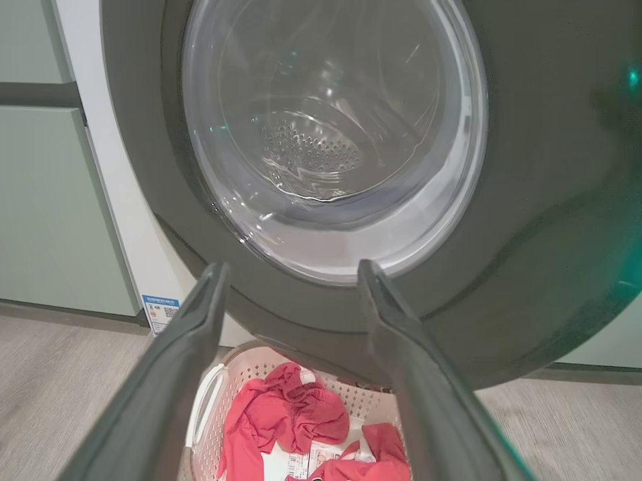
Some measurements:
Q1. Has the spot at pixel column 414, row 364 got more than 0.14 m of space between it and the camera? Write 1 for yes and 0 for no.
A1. 0

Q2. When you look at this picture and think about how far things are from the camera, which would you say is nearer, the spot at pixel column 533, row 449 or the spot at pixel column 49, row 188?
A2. The spot at pixel column 49, row 188

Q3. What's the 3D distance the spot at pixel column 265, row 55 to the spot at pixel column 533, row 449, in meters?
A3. 0.733 m

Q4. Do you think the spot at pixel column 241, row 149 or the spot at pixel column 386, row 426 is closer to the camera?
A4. The spot at pixel column 241, row 149

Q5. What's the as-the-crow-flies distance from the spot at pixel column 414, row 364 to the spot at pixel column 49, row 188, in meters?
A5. 0.569 m

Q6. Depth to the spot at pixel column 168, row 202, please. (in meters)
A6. 0.406 m

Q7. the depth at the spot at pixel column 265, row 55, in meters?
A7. 0.353 m

